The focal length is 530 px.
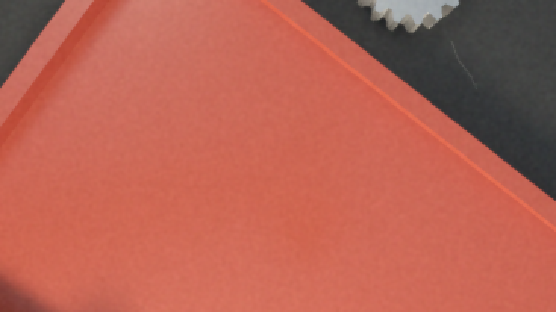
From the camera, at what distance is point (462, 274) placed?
0.213 metres

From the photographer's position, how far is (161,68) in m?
0.219

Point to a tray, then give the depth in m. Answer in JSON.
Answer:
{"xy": [249, 215], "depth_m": 0.218}

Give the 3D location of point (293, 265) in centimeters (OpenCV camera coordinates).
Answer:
(0.7, 4.5, 21.8)

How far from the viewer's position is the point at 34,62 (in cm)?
21.2

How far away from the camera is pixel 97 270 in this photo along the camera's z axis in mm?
223

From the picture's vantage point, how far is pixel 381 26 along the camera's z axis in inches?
8.48

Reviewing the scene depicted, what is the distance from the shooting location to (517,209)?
8.30 inches

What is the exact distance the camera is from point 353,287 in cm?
21.7

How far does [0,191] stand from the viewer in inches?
8.84
